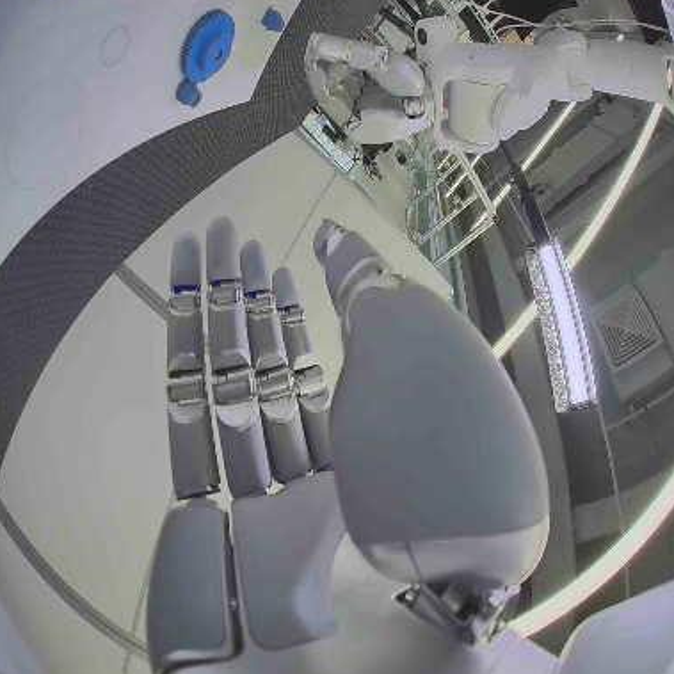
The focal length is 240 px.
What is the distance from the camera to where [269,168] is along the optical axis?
46.25 inches

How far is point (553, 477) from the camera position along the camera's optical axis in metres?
1.590

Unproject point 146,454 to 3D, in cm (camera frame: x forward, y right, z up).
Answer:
(81.0, -81.6, -40.3)

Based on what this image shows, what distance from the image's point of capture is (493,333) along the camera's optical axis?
8.207 ft

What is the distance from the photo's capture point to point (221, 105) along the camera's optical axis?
246mm

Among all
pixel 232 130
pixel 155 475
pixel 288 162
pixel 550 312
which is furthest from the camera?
pixel 288 162

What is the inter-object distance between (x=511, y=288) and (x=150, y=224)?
3192 mm

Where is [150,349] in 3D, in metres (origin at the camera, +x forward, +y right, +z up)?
(0.872, -0.809, -0.049)

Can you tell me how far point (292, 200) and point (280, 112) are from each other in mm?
883

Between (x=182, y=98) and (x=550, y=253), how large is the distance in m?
0.816

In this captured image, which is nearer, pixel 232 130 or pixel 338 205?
pixel 232 130

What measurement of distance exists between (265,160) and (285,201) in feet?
0.719

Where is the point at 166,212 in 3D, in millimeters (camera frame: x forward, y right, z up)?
(300, -265, 149)

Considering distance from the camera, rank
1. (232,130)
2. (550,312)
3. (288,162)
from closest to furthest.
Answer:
(232,130), (550,312), (288,162)

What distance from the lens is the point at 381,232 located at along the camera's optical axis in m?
1.413

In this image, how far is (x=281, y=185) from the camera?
49.03 inches

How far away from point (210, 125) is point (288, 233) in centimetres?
110.5

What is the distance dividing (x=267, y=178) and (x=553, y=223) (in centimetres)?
346.6

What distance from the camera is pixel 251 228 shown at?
1243 millimetres

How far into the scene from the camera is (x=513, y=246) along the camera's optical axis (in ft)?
8.117

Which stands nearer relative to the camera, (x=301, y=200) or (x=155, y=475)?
(x=155, y=475)

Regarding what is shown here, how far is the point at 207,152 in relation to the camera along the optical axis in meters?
0.302
